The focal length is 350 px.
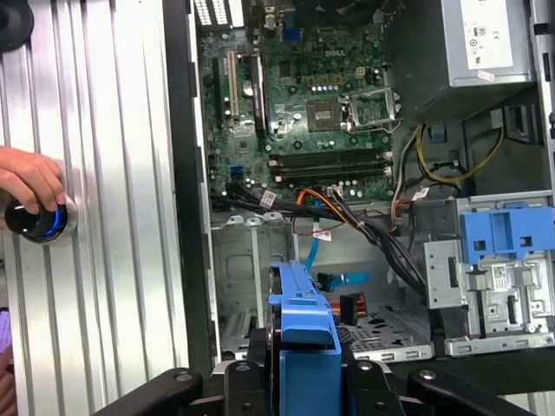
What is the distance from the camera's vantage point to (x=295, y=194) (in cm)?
44.7

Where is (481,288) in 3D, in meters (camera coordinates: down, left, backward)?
(0.068, -0.184, -0.305)

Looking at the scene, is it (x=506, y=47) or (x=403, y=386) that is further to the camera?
(x=506, y=47)

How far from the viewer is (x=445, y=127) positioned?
18.42 inches

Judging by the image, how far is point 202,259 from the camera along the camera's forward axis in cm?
29.3

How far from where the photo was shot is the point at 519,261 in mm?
311

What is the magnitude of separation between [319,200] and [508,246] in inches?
7.75

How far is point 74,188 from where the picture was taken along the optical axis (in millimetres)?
465

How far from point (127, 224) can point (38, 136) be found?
17.3cm

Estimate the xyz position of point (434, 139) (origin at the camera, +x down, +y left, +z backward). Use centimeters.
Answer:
(-9.8, -21.7, -46.7)

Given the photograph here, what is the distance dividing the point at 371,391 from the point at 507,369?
0.926ft

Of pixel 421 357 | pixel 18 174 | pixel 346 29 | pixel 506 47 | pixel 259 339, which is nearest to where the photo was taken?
pixel 259 339

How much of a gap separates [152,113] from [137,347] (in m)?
0.32

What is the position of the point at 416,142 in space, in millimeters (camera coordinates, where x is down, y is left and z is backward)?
(-89, -181, -439)

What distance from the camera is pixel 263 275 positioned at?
462mm

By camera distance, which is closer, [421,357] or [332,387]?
[332,387]

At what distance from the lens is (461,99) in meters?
0.35

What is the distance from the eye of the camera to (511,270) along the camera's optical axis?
309mm

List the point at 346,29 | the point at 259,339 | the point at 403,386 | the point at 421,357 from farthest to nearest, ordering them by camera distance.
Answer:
1. the point at 346,29
2. the point at 421,357
3. the point at 259,339
4. the point at 403,386

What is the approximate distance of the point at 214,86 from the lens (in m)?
0.45

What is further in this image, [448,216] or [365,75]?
[365,75]

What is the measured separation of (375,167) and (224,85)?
0.739 feet

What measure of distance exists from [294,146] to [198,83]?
17.8cm
